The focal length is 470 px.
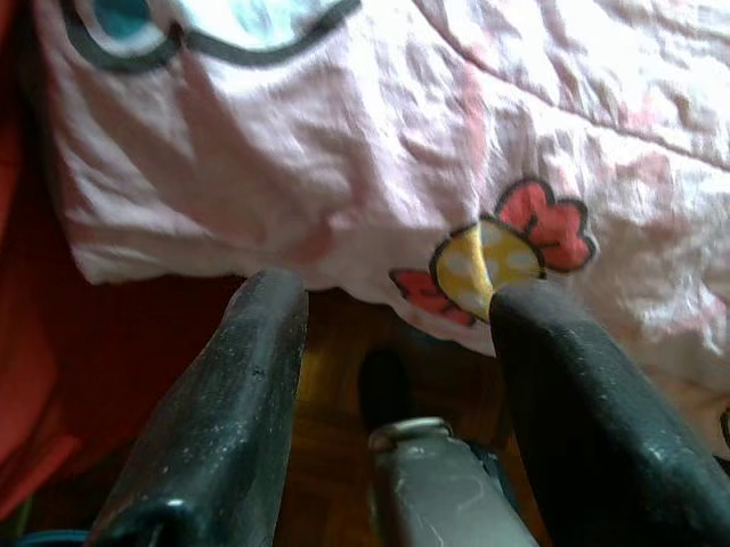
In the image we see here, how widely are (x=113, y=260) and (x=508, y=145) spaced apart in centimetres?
24.1

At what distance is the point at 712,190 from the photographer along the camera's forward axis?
219 mm

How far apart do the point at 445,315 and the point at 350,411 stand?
1.609 ft

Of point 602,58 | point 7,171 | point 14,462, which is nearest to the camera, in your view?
point 602,58

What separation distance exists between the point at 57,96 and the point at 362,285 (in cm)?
19.4

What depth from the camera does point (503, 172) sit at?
0.738 ft

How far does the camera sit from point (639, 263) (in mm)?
235

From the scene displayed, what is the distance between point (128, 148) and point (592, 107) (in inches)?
9.45

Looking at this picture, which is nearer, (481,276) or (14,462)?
(481,276)

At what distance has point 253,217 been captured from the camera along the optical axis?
0.842ft

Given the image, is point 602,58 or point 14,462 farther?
point 14,462

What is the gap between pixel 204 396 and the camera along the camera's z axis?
2.32 inches

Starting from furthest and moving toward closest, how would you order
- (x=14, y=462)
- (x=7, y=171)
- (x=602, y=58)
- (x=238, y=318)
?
1. (x=14, y=462)
2. (x=7, y=171)
3. (x=602, y=58)
4. (x=238, y=318)

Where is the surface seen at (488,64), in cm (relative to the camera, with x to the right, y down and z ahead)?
(6.0, -10.1, 22.0)

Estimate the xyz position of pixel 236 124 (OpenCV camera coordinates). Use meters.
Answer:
(-0.063, -0.073, 0.224)

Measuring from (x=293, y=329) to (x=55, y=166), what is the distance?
0.252m

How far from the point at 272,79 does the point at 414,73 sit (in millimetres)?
69

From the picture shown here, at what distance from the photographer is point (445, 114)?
221 mm

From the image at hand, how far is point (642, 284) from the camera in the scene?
0.788 feet

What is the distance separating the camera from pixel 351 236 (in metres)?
0.246

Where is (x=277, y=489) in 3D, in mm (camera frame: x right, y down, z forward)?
(-13, 34, 70)

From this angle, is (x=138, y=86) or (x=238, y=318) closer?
(x=238, y=318)

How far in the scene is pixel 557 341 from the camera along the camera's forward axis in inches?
2.76
